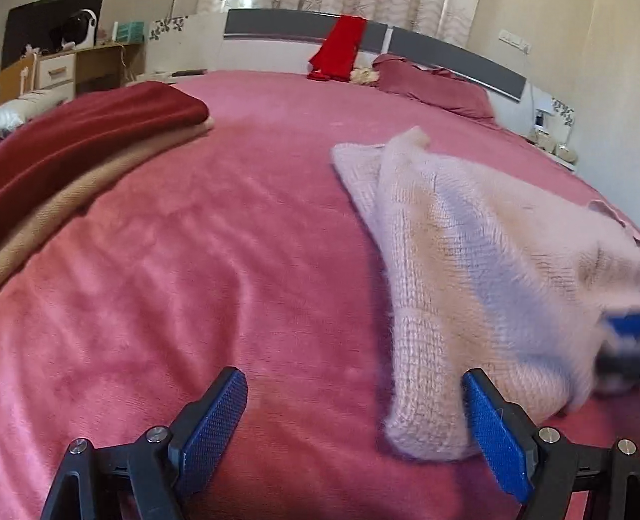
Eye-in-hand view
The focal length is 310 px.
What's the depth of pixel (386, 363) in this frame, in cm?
12.0 cm.
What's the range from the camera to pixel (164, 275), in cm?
14.0 cm.
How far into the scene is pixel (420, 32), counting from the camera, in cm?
127.6 cm.
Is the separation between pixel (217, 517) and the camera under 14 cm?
Yes.
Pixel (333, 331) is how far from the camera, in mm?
128 mm.
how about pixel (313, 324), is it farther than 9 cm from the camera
Yes.
